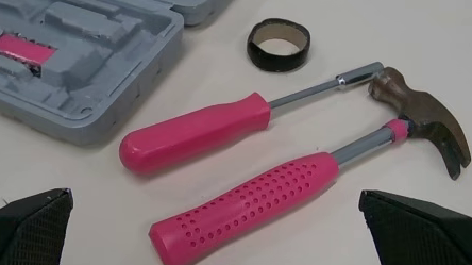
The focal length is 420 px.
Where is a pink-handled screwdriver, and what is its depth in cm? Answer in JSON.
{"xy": [154, 148], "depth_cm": 21.5}
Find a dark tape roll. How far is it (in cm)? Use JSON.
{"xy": [288, 31], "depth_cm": 28.7}
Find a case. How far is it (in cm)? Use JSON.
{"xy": [62, 33], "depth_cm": 29.5}
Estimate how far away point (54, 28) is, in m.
0.301
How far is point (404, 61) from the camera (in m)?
0.268
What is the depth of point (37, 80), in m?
0.257
